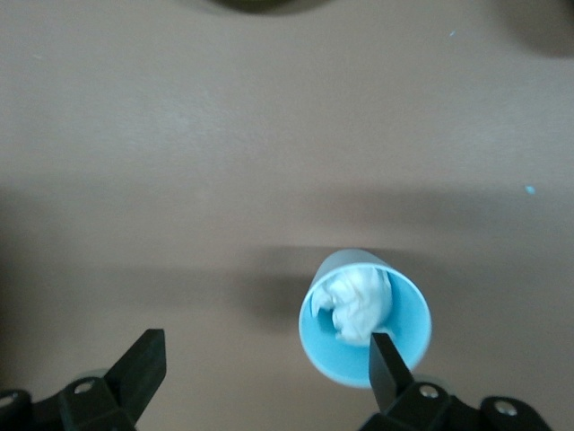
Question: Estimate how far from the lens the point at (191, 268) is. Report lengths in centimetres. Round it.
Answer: about 29 centimetres

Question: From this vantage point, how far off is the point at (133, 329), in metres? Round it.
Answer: about 0.30 metres

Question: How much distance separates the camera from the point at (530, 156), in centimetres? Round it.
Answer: about 27 centimetres

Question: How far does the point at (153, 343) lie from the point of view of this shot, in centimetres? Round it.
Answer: about 14 centimetres

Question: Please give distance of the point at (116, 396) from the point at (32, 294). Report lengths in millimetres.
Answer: about 253 millimetres

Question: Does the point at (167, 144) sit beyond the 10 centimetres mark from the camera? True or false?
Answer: true

